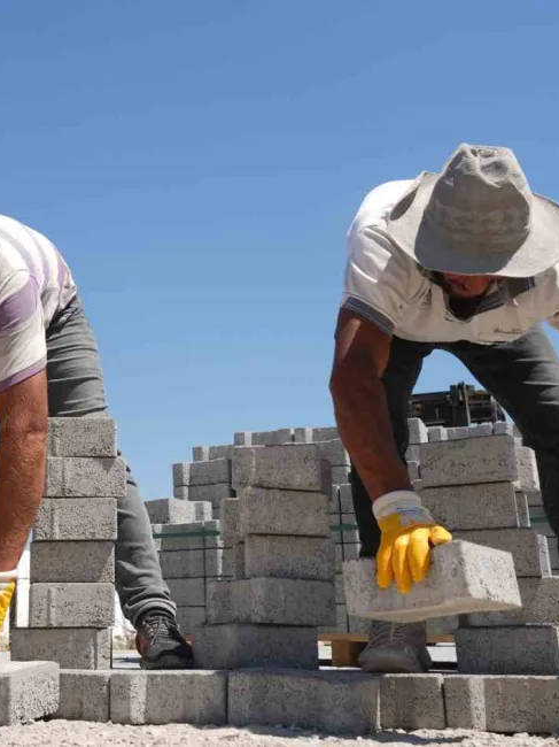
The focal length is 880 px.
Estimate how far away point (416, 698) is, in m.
3.350
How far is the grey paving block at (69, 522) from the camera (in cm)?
410.5
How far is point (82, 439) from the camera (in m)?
4.141
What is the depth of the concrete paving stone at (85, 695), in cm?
356.8
